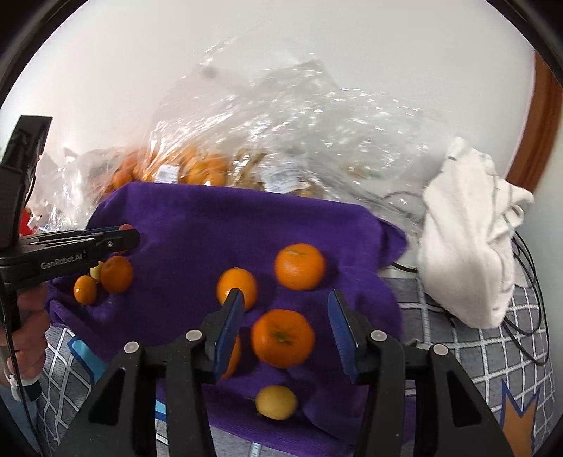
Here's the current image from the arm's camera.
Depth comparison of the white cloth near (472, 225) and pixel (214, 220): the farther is pixel (214, 220).
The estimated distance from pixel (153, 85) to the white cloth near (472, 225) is 501 millimeters.
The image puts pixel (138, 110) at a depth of 301 millimeters.
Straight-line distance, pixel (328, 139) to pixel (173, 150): 236 millimeters.
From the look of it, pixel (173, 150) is 292 millimeters from the camera.
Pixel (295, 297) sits 179 millimeters from the camera.
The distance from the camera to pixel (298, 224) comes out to 221 millimeters.
